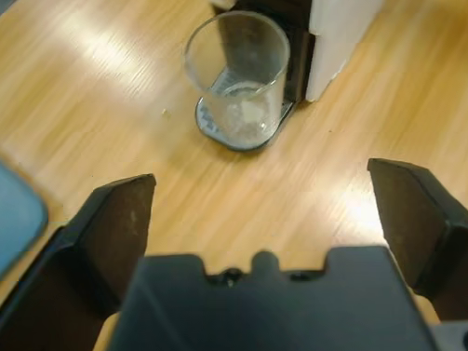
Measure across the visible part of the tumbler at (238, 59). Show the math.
Actual size: about 10.2 cm
Edge pixels: (219, 15), (272, 134)
Size in pixels = sqrt((272 - 219)^2 + (134 - 15)^2) = 130 px
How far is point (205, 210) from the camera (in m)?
0.274
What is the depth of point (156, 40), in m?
0.331
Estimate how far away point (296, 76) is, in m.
0.243
